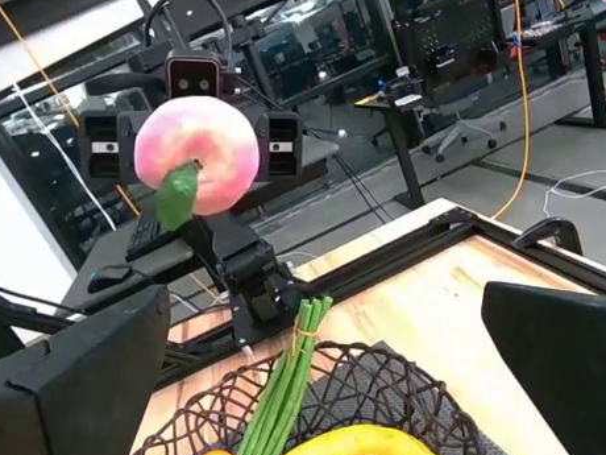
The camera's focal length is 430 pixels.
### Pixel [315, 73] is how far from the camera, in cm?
about 361.5 cm

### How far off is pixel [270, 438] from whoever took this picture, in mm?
about 387 mm

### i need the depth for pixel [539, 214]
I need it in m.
about 2.324 m

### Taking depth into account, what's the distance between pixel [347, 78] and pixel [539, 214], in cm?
about 197.4 cm

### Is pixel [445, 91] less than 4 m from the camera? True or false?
true

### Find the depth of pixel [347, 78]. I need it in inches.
about 142.3 in

